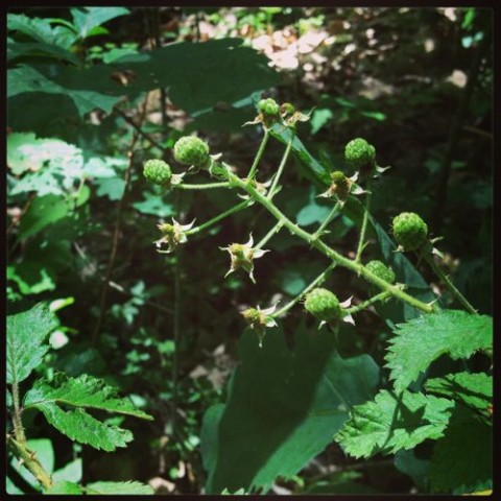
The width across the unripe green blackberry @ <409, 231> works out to 0.5 inches.
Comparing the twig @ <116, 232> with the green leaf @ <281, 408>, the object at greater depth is the twig.
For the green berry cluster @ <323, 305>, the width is 0.5 inches.
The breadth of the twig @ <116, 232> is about 0.1 inches.
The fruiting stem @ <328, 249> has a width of 0.1 inches.
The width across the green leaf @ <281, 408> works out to 2.4 inches.
